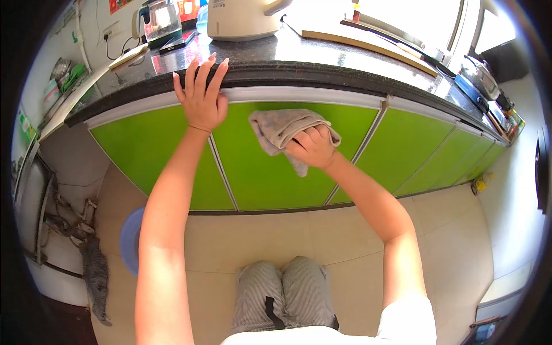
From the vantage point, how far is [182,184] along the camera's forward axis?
0.24 m

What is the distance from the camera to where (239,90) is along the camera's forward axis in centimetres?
31.2

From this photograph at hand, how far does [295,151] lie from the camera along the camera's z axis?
299 millimetres

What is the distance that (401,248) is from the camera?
0.23 m

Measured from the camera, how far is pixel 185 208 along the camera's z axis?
244mm

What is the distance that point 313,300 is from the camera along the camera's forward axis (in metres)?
0.52

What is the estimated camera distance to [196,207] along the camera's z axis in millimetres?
1071

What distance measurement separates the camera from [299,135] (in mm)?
283

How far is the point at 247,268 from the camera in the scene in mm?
629

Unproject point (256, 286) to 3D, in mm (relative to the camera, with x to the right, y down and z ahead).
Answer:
(-88, 426, 543)

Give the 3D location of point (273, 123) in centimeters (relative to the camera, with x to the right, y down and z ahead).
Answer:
(-1.2, -8.0, 29.1)
